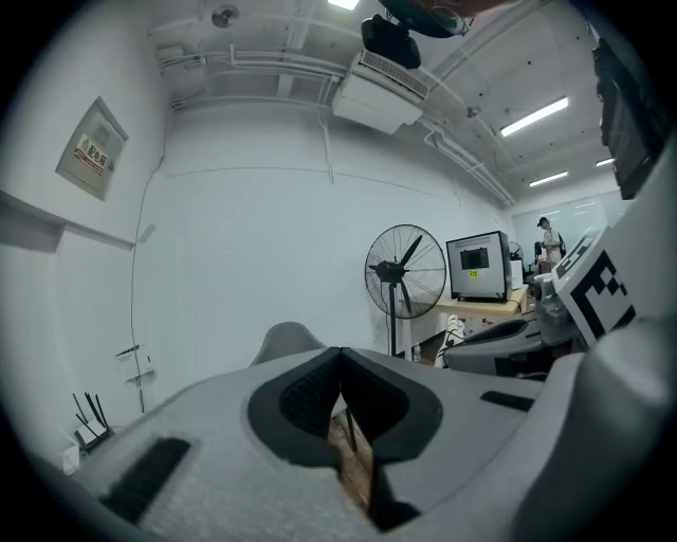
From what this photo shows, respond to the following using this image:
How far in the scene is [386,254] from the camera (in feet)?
4.931

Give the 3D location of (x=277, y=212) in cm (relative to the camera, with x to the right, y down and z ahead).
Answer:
(-56.7, -53.4, 136.8)

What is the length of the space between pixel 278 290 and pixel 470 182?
495.2 cm

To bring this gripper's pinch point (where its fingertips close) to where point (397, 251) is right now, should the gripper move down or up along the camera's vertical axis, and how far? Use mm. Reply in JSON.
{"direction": "up", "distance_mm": 226}

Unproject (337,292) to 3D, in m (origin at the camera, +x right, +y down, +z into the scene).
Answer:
(-0.013, 0.217, 1.523)

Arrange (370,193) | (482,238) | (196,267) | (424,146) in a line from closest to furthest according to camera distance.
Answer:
(482,238) → (196,267) → (370,193) → (424,146)

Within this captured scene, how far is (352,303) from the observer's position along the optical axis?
1572 mm

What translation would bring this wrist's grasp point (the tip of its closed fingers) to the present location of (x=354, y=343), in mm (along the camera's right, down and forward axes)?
(151, 696, 1430)

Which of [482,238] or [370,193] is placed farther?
[370,193]

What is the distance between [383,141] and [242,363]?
327.7cm

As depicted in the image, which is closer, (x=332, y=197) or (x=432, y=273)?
(x=432, y=273)

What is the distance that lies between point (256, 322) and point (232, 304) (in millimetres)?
252

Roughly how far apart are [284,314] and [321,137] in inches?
80.93

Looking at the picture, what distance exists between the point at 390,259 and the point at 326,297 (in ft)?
2.327

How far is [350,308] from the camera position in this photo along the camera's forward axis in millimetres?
1559

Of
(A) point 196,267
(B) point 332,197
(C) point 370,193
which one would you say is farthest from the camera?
(C) point 370,193

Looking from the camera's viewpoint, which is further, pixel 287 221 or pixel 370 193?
pixel 370 193

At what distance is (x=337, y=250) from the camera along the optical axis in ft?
5.127

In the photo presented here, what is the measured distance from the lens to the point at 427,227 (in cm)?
214.3

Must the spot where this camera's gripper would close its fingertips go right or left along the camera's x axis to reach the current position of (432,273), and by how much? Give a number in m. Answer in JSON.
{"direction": "right", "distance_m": 0.698}

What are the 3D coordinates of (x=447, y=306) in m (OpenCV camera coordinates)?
(0.866, 0.290, 1.115)

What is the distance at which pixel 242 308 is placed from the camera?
3.904 feet

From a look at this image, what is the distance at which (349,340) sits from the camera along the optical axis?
4.987 ft

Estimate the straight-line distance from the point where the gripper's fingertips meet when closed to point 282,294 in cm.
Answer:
132.5

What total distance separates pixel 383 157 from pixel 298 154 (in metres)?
1.217

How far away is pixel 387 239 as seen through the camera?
1465 millimetres

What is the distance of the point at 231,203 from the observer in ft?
3.977
